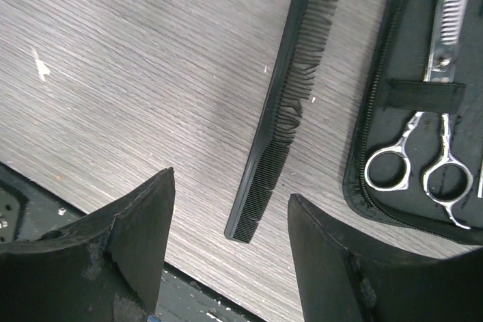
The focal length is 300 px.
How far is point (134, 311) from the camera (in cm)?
9.4
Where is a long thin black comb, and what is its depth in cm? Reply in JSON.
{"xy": [307, 25], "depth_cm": 16.8}
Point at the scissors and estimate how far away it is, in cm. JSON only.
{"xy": [442, 65], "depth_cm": 14.8}
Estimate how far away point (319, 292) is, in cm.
9.3
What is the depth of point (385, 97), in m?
0.162
